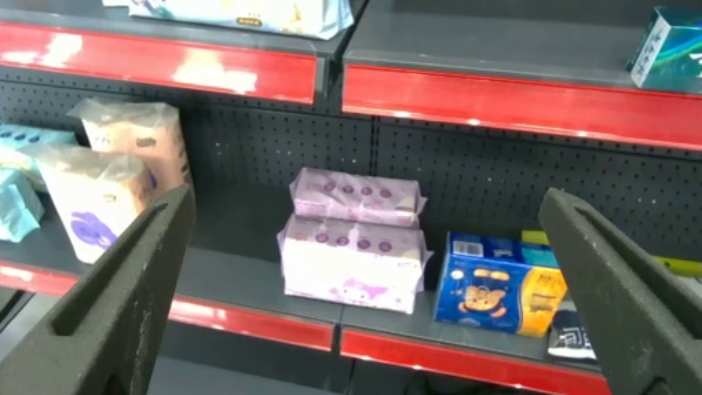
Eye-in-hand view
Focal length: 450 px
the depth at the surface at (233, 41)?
40.8 cm.

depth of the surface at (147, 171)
64.3 cm.

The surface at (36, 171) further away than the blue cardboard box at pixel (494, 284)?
Yes.

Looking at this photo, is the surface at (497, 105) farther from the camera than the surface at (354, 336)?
No.

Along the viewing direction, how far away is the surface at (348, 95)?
40.3 cm.

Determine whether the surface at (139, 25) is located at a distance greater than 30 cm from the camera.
Yes.

